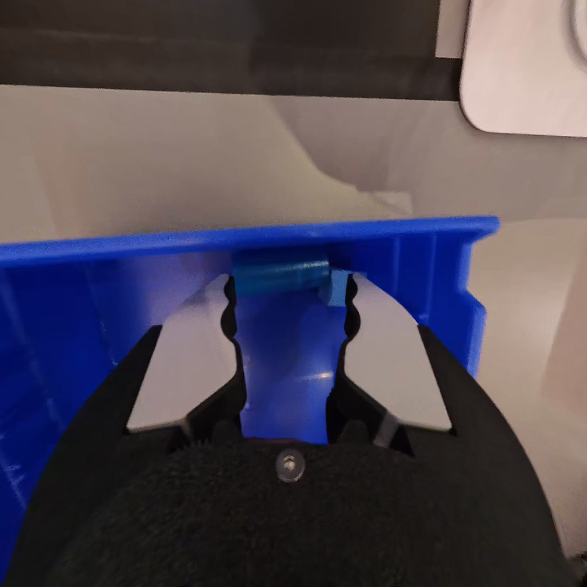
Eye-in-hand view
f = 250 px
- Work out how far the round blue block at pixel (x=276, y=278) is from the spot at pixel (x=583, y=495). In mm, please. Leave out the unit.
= 518
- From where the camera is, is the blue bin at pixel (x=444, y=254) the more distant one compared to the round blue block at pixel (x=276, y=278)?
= No
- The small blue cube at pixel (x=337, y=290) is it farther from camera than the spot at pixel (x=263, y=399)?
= No
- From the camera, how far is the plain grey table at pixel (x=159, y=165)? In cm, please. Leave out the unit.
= 15.5
